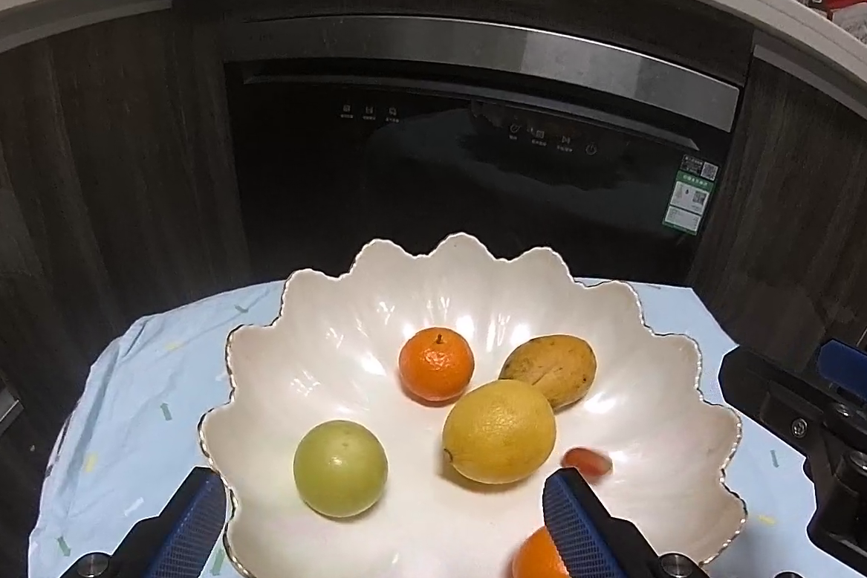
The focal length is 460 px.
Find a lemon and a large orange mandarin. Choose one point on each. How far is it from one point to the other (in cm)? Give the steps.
Lemon: pixel (498, 433), depth ≈ 21.6 cm
Large orange mandarin: pixel (436, 362), depth ≈ 27.0 cm
Offset across the image ≈ 4.2 cm
Depth offset = 27.0 - 21.6 = 5.4 cm
Straight-line distance = √(offset across the image² + depth offset²) = √(4.2² + 5.4²) = 6.8 cm
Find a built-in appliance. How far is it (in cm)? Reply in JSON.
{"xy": [411, 131], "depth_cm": 46.3}
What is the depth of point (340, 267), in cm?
62.9
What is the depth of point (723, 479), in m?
0.181
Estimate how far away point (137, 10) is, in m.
0.351
